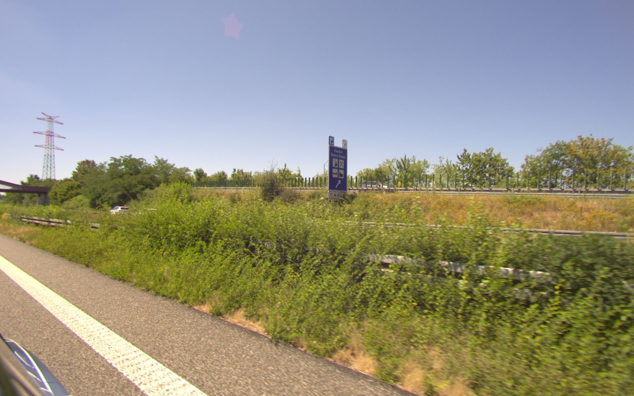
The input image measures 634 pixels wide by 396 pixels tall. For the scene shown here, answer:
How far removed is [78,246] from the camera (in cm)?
960

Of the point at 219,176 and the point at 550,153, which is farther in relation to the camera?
the point at 219,176

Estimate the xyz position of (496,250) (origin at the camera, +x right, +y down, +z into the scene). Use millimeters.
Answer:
(1920, 546, 3716)

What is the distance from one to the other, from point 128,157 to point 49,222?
63242mm

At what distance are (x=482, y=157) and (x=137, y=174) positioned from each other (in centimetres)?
6543

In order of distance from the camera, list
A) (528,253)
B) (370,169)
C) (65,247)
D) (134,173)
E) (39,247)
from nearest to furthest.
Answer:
(528,253) → (65,247) → (39,247) → (370,169) → (134,173)

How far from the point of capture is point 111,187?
6541 centimetres

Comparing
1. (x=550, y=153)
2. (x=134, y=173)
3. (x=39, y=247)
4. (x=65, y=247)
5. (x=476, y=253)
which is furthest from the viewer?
(x=134, y=173)

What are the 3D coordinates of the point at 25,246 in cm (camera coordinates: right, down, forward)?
(-1020, 165, 1167)

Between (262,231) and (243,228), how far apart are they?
40 centimetres

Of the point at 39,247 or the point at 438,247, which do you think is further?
the point at 39,247

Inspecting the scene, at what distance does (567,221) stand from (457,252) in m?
21.3

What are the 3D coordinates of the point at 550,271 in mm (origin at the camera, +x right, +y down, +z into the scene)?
(2216, 680, 3301)

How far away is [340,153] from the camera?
112ft

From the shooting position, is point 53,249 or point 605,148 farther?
point 605,148

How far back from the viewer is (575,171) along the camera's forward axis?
29643 millimetres

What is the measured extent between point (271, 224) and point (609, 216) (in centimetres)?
2215

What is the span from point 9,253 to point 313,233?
10.3m

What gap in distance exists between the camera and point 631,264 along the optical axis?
107 inches

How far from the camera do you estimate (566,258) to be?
10.9 feet

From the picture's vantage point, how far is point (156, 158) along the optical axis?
239 feet

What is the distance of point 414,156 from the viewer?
41.4 m

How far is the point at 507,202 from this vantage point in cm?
2447
